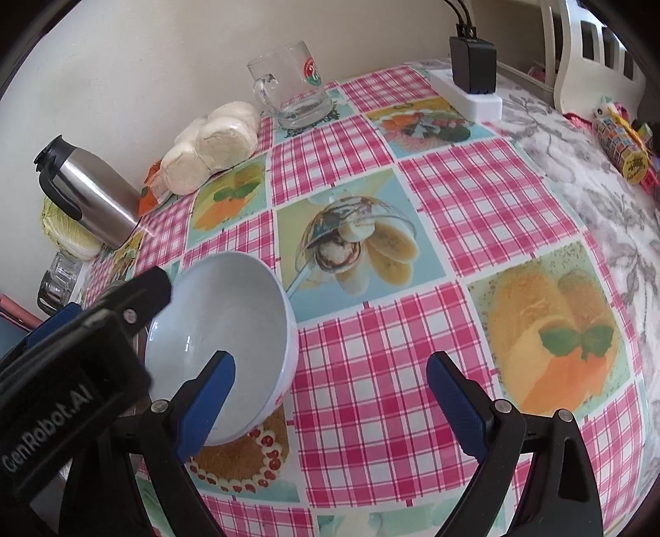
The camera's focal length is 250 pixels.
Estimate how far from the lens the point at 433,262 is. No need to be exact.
I'd estimate 16 centimeters.
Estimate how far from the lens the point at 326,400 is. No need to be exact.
I'd estimate 14 centimeters.
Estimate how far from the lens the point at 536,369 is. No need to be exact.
I'd estimate 11 centimeters.
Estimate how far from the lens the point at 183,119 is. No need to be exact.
I'd estimate 38 centimeters.
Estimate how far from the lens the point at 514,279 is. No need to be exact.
I'd estimate 13 centimeters.
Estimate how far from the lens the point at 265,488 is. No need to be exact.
I'd estimate 13 centimeters.
